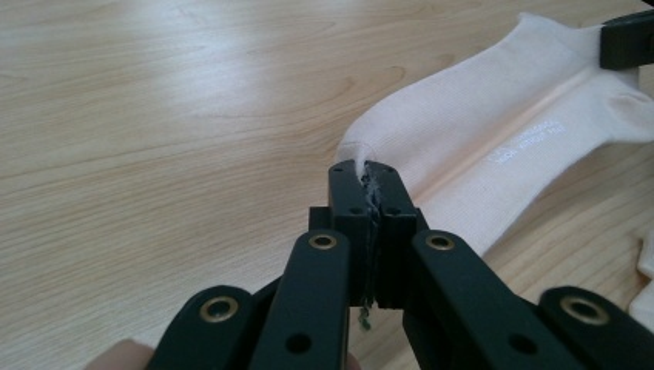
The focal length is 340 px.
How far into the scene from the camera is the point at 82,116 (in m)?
0.16

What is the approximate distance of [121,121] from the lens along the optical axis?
0.16 m

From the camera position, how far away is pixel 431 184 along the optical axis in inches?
4.76

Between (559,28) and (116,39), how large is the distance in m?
0.24

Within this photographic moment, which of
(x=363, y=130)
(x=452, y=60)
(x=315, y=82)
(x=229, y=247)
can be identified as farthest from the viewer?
(x=452, y=60)

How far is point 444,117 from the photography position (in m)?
0.13

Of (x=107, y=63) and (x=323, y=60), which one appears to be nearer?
(x=107, y=63)

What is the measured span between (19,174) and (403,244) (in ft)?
0.52

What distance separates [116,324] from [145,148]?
3.09 inches

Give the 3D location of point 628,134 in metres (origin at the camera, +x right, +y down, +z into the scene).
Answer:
(0.132, -0.022, 0.145)

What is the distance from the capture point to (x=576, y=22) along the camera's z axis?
12.77 inches

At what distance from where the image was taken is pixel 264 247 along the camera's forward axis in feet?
0.45

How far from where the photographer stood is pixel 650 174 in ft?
0.68

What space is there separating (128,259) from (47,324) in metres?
0.03

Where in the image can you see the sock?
(495, 130)

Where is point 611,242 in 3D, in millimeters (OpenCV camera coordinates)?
(145, 29, 170)

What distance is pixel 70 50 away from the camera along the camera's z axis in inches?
7.27

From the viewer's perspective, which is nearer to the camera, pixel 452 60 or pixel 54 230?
pixel 54 230
